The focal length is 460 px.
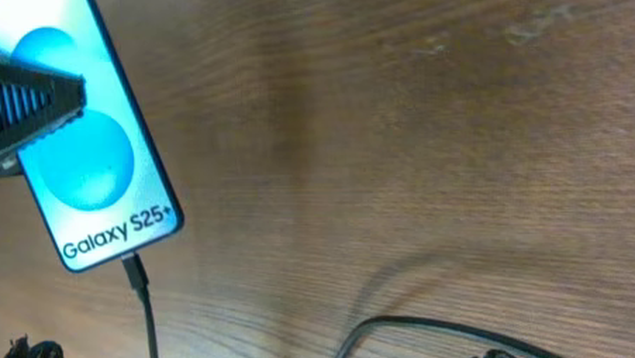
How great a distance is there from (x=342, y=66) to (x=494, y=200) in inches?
3.79

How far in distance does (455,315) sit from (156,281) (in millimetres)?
240

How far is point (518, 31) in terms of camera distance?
0.18 metres

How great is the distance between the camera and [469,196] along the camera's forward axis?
0.19m

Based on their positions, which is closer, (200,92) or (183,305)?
(200,92)

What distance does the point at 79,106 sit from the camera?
230 millimetres

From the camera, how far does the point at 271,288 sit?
268 millimetres

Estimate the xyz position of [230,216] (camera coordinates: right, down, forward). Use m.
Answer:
(-0.056, 0.024, 0.288)

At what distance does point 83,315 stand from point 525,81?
1.476 ft

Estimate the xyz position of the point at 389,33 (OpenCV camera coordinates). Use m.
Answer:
(0.032, -0.066, 0.213)

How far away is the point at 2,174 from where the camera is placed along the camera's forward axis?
251 millimetres

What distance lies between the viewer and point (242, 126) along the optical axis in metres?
0.28

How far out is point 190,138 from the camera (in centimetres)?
31.2

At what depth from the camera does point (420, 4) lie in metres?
0.20

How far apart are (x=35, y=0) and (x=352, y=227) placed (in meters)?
0.20

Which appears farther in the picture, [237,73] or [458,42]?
[237,73]

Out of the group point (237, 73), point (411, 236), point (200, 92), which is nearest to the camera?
point (411, 236)

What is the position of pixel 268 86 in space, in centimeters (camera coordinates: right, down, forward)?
(-2.9, -5.2, 26.2)

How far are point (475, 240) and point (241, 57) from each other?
0.17 m

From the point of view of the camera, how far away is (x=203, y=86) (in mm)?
300

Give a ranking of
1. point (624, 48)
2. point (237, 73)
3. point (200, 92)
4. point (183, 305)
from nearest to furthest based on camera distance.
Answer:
point (624, 48) < point (237, 73) < point (200, 92) < point (183, 305)

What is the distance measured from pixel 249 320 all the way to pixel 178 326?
0.08 m

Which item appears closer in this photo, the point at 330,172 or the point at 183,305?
the point at 330,172
